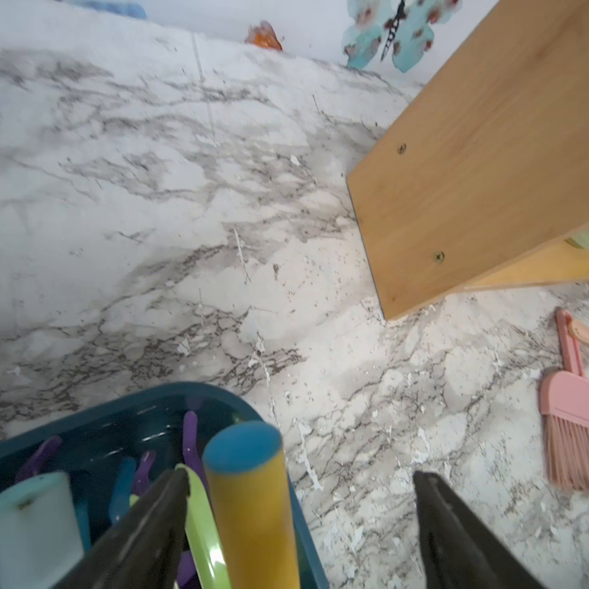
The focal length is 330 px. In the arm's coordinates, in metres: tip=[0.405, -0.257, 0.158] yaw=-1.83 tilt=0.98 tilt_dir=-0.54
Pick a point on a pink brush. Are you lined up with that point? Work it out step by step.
Pink brush: pixel (586, 459)
Where the gripper would land if it went straight down: (217, 480)
Gap right in the picture ~ 0.364 m
Gap up in the picture ~ 0.013 m
Picture right, in the arm's axes = (cos(yaw), sin(yaw)) = (cos(-1.83), sin(-1.83)) = (-0.256, -0.967)
Picture up, in the arm's axes = (-sin(yaw), cos(yaw)) = (0.967, -0.256)
Move = gap right * picture right + gap up * picture up = 0.364 * (-0.256, -0.967) + 0.013 * (0.967, -0.256) = (-0.081, -0.355) m
Target = tip + move = (0.405, -0.257) + (-0.081, -0.355) = (0.324, -0.612) m
Length of the move = sqrt((-0.081)**2 + (-0.355)**2) = 0.364 m
Lined up (within 0.02 m)? 0.364 >= 0.02, so no
